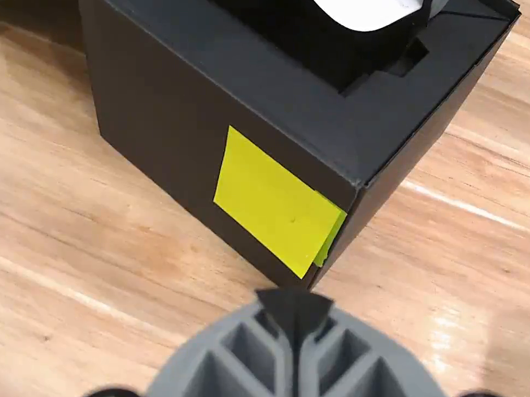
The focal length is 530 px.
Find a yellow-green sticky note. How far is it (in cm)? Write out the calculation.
Position in the image: (273, 212)
Edge pixels: (221, 168), (328, 249)
Span in the image = √((328 − 221)² + (249 − 168)²) = 134 px
Physical span ≈ 8.3 cm
Distance = focal length × physical span ÷ span in the image = 530 × 8.3 ÷ 134 = 32.8 cm
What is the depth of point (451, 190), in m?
0.462
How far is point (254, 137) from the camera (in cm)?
29.0
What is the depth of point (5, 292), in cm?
33.6
